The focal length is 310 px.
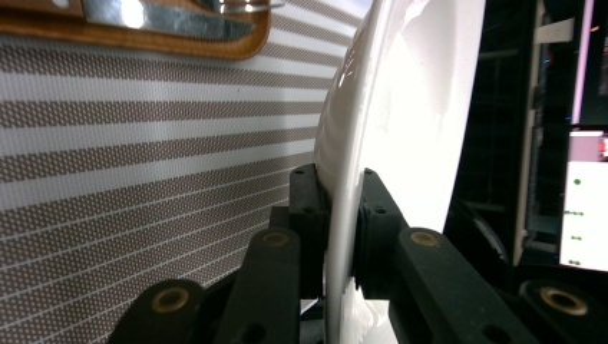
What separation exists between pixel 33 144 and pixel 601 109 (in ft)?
5.286

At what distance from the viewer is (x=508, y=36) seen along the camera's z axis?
1.452 m

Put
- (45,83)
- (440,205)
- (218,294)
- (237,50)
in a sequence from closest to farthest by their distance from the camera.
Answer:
(218,294) < (45,83) < (440,205) < (237,50)

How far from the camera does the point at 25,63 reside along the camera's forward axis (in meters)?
0.131

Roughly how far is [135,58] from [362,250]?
0.158 meters

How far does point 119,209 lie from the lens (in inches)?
6.45

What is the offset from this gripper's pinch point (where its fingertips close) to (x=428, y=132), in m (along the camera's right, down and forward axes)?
(0.061, -0.028, 0.062)

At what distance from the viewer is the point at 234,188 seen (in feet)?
0.728

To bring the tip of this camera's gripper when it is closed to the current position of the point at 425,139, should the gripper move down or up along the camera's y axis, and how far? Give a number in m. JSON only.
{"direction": "up", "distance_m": 0.024}

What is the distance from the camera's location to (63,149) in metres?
0.143

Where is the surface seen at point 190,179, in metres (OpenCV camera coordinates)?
(-0.071, 0.005, 0.194)

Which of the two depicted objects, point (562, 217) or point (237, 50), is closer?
point (237, 50)

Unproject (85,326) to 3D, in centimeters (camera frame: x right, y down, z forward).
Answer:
(-11.0, 7.8, 15.6)

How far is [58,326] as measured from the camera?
0.147m

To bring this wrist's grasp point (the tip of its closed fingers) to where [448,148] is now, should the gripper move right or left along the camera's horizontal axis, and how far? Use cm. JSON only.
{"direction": "right", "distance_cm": 7.5}

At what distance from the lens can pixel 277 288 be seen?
5.6 cm

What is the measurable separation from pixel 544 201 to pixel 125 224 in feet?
5.743

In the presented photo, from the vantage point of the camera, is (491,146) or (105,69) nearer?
(105,69)

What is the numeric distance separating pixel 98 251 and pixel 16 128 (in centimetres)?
6.7

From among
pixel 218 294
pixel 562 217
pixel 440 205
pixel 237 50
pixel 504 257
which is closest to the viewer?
pixel 218 294

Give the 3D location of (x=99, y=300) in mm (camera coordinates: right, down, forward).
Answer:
(-105, 67, 160)

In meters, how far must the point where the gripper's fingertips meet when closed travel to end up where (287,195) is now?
0.157

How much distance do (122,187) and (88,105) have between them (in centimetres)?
4.4

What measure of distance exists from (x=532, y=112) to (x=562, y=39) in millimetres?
265

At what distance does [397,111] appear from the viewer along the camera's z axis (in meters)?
0.164

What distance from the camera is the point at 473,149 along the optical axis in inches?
62.16

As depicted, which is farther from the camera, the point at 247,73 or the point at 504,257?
the point at 504,257
